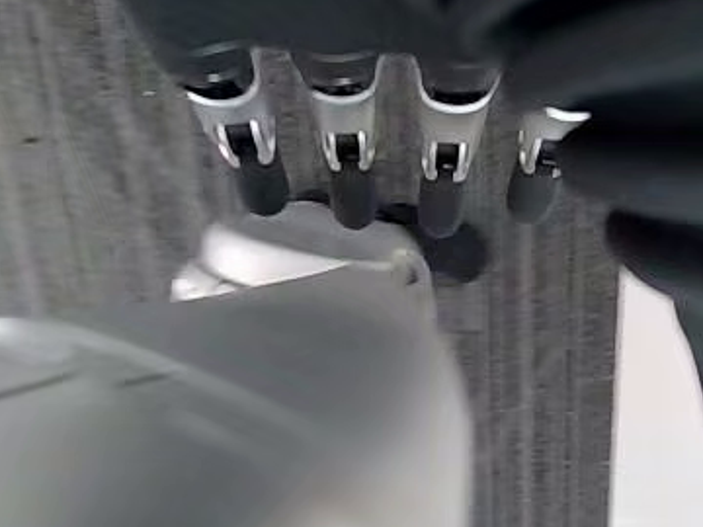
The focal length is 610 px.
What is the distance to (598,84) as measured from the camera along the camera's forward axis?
0.061 meters

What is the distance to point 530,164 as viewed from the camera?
137 mm

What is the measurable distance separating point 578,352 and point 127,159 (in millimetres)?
479

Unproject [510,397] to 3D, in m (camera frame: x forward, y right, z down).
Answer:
(0.632, 0.170, 0.144)

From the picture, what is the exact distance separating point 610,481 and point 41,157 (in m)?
0.659

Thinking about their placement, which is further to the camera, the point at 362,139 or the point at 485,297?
the point at 485,297

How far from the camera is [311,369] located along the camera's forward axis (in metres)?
0.149

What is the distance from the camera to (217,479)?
114mm

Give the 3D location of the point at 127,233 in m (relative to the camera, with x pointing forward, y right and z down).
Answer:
(0.632, -0.207, -0.024)

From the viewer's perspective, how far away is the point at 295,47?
91mm

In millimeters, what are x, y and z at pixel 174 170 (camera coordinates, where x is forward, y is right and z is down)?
(622, -159, -82)

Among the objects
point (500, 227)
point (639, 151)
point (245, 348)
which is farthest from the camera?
point (500, 227)

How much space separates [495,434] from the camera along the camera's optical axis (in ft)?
2.094

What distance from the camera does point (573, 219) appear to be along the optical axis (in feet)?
1.991

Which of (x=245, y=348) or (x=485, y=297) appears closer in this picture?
(x=245, y=348)

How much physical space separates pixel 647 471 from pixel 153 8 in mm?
656

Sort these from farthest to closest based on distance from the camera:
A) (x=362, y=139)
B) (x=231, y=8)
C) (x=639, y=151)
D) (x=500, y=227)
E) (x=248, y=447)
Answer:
(x=500, y=227) > (x=362, y=139) > (x=248, y=447) > (x=231, y=8) > (x=639, y=151)

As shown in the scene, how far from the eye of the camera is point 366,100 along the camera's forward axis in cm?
17.2

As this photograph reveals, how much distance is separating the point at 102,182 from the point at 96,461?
21.94 inches

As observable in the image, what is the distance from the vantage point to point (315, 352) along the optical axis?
156 mm

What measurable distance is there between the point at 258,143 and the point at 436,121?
4.7 cm

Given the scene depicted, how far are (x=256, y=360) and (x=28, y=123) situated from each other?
56.0 centimetres

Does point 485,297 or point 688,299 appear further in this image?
point 485,297
